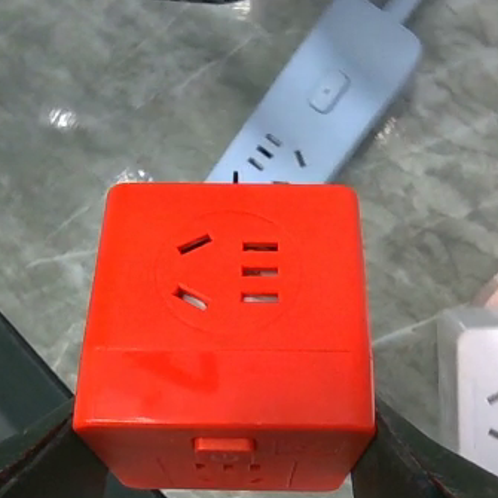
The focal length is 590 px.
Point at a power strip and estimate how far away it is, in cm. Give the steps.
Position in the image: (354, 63)
Opposite edges: (291, 57), (378, 119)
Size in the image = √((378 - 291)² + (119 - 57)²) = 107 px
Physical size ≈ 4.6 cm
Distance from the camera = focal length · physical size / size in the image = 590 · 4.6 / 107 = 25.4 cm
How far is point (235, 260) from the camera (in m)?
0.124
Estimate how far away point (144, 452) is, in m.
0.124
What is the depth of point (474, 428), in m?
0.191
